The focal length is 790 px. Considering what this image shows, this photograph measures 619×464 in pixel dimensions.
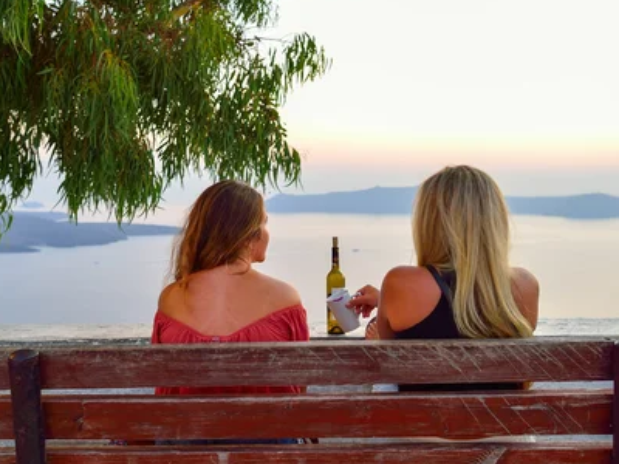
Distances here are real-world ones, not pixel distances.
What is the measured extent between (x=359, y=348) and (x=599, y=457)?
25.5 inches

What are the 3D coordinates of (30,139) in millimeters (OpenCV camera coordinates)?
(-1909, -629, 5319)

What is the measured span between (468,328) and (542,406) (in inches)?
13.5

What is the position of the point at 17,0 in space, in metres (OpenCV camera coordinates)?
(-1.46, -1.16, 3.87)

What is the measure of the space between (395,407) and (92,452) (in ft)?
2.48

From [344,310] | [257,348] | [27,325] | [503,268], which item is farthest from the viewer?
[27,325]

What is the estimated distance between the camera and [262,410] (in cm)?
189

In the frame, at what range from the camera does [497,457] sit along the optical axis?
195 cm

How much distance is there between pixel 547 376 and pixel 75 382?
1.11 metres

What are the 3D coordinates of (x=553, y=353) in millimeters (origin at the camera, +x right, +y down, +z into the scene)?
(567, 282, 1867)

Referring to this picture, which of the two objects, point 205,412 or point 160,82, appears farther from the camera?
point 160,82

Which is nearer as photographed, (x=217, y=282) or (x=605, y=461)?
(x=605, y=461)

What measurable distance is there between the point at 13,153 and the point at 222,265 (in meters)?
3.44

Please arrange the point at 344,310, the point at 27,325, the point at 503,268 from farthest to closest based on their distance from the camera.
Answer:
the point at 27,325
the point at 344,310
the point at 503,268

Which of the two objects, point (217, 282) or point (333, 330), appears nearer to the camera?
point (217, 282)

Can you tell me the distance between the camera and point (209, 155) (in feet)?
20.3

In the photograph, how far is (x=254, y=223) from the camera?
2.47 meters

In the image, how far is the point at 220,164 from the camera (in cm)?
628

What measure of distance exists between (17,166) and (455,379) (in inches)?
169

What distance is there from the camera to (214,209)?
97.1 inches

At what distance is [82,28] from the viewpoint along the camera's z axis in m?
5.08

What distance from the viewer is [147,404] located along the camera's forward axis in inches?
74.8

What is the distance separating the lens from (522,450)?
6.38 feet
